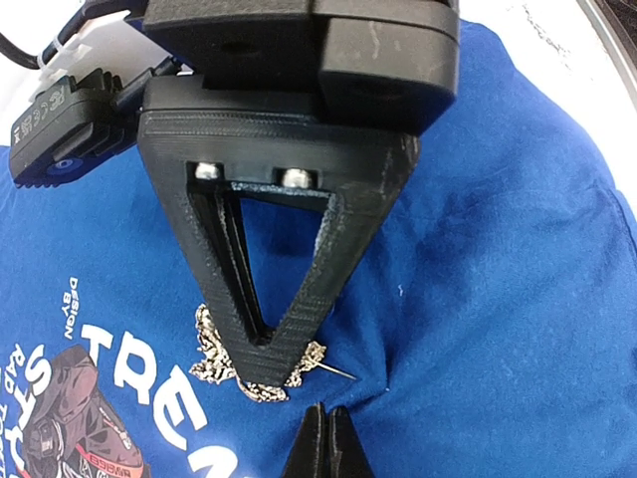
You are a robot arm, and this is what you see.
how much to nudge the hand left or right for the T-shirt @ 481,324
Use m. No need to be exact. Right: 0.06 m.
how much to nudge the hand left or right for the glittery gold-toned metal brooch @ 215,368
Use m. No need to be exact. Left: 0.05 m.
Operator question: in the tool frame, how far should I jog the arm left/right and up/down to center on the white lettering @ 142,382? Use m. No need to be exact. Left: 0.09 m; down: 0.03 m.
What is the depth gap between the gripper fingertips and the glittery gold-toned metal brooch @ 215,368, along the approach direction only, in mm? Roughly 33 mm.
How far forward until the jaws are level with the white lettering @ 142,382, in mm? Roughly 32 mm.
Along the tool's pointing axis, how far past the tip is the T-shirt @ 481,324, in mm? Roughly 26 mm.
